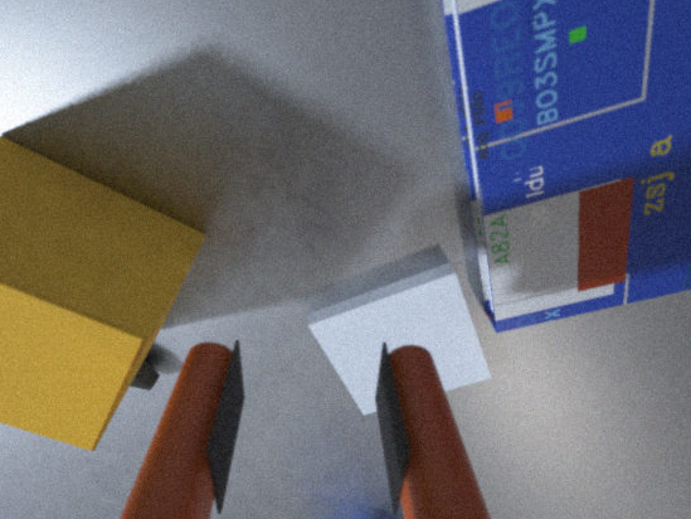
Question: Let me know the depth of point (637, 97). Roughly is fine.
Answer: 10cm

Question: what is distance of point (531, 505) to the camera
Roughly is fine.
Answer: 22cm

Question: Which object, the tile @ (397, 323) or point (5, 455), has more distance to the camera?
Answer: Point (5, 455)

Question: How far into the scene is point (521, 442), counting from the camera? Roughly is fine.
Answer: 19cm

